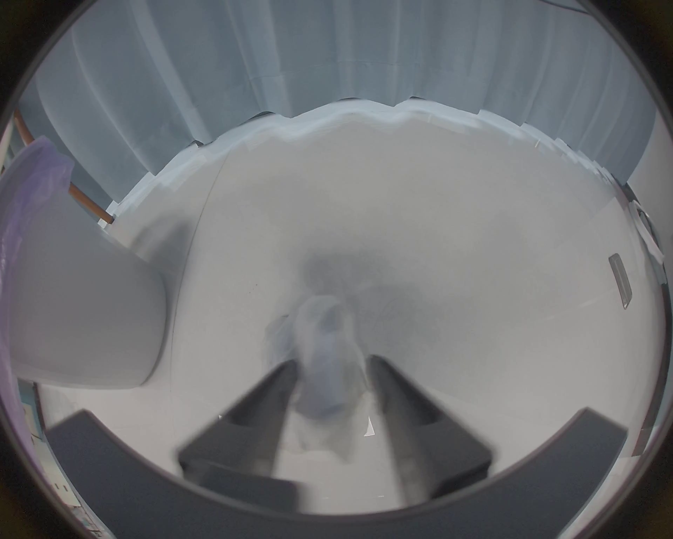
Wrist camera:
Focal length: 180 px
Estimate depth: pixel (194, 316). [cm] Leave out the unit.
17.2
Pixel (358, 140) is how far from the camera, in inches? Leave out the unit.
10.9
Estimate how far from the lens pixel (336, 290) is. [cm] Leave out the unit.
16.9
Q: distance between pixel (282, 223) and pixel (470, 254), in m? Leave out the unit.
0.218
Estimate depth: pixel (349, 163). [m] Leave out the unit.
0.249
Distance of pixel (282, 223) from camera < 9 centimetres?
No.
